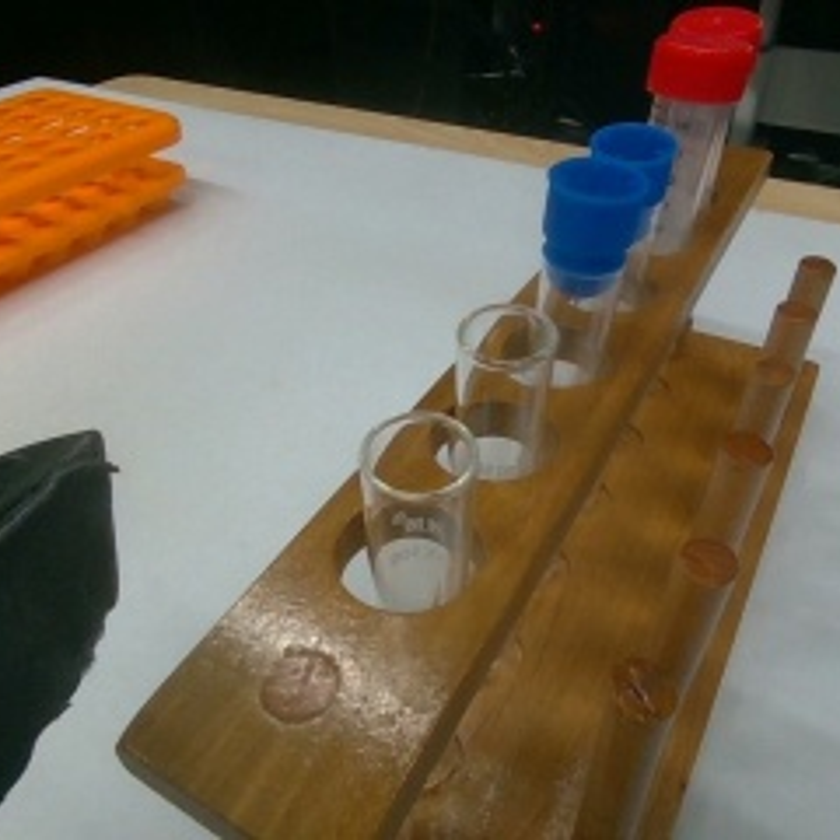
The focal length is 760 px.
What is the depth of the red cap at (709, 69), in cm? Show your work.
True size ≈ 2.0 cm
Endpoints: (653, 65), (750, 72)
Apparent size = √((750 - 653)² + (72 - 65)²) = 97 px
Distance from the camera = focal length · true size / apparent size = 760 · 2.0 / 97 = 15.7 cm
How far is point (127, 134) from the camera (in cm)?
38.9
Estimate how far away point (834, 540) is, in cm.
22.2
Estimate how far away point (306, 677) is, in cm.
9.9
